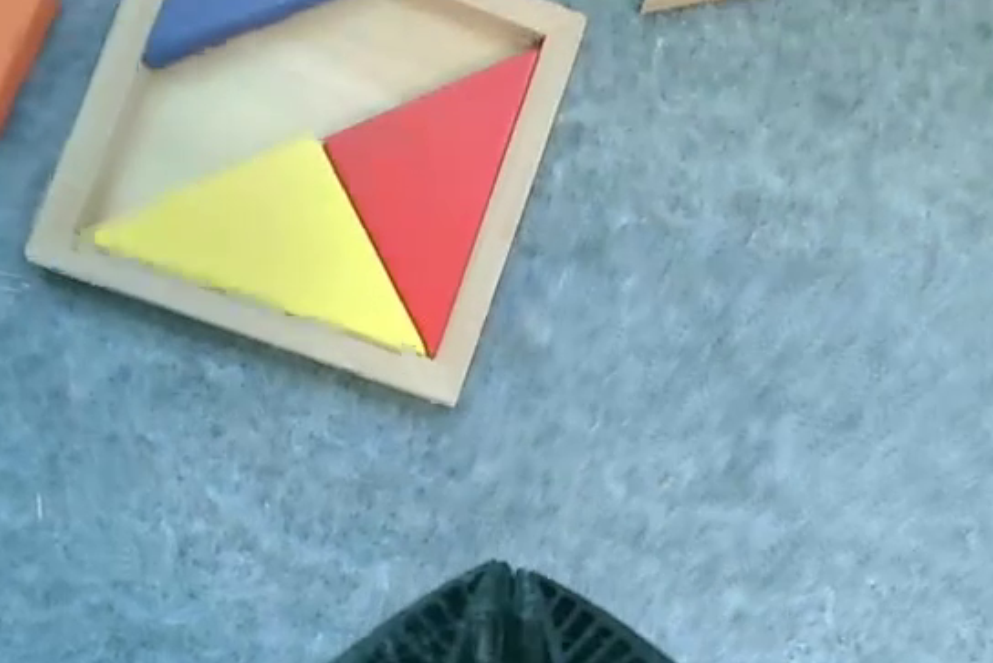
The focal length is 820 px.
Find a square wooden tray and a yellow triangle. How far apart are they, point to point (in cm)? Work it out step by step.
Square wooden tray: at (351, 57), depth ≈ 23.7 cm
Yellow triangle: at (269, 231), depth ≈ 22.5 cm
Gap in the image plane ≈ 5.6 cm
Depth gap = 23.7 − 22.5 = 1.2 cm
Distance = √(gap in the image plane² + depth gap²) = √(5.6² + 1.2²) = 5.7 cm
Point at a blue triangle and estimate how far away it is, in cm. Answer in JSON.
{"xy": [192, 22], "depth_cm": 22.5}
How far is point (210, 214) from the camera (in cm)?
22.4
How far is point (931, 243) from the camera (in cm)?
26.0
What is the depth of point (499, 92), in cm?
23.5
